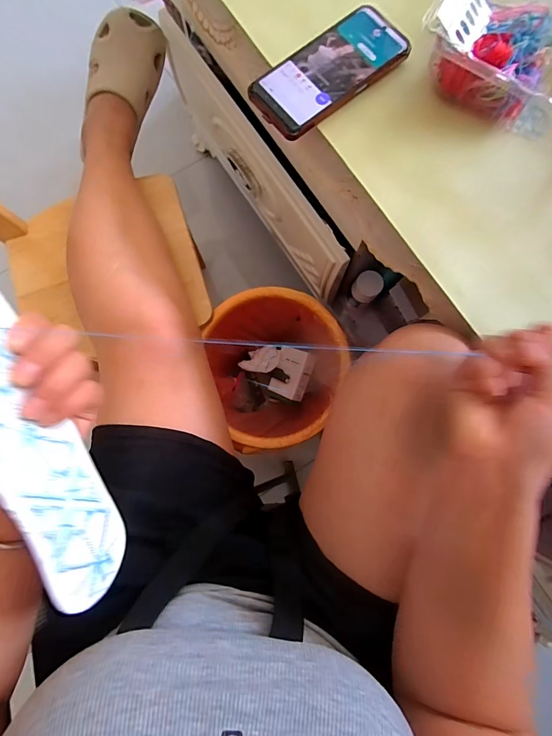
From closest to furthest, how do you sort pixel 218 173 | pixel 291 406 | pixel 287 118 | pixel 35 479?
pixel 35 479
pixel 287 118
pixel 291 406
pixel 218 173

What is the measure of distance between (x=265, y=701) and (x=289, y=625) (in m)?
0.084

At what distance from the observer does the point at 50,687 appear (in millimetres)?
216

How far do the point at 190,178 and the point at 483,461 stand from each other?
3.547 feet

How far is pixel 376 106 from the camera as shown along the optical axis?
0.362 metres

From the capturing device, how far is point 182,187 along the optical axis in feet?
3.413

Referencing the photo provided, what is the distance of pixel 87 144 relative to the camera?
552 mm

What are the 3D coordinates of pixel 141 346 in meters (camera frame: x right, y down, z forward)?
(-0.163, -0.026, 0.416)

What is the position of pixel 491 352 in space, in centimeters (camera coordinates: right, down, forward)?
(15.5, -1.1, 24.8)

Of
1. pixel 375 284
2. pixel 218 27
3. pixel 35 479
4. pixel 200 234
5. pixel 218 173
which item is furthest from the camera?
pixel 200 234

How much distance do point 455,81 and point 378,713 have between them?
52.3cm

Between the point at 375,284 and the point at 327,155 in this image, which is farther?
the point at 375,284

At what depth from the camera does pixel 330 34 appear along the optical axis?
365mm

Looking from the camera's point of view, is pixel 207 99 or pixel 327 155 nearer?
pixel 327 155

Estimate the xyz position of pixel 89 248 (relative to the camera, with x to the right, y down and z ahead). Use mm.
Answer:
(-246, -158, 455)

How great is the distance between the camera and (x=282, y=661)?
23.4 cm

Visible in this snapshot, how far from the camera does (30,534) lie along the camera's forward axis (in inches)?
8.12

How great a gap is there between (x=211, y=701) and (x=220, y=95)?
79.3 cm

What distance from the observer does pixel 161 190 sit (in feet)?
1.918

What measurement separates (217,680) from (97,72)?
82.1 cm

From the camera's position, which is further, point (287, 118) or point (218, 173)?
point (218, 173)

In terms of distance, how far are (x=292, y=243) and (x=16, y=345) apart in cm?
53.4

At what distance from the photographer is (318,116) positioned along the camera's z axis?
0.350 m
